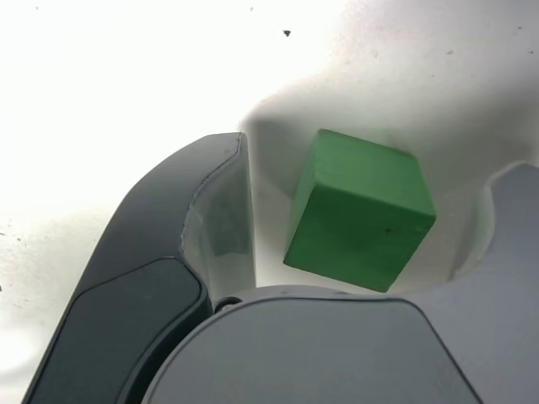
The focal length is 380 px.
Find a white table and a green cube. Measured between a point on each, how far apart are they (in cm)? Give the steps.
White table: pixel (82, 55), depth ≈ 15.6 cm
Green cube: pixel (359, 213), depth ≈ 12.1 cm
Offset in the image plane ≈ 12.1 cm
Depth offset = 15.6 − 12.1 = 3.5 cm
Straight-line distance = √(offset in the image plane² + depth offset²) = √(12.1² + 3.5²) = 12.6 cm
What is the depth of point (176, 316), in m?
0.066
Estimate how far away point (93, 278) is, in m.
0.075
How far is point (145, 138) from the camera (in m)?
0.172
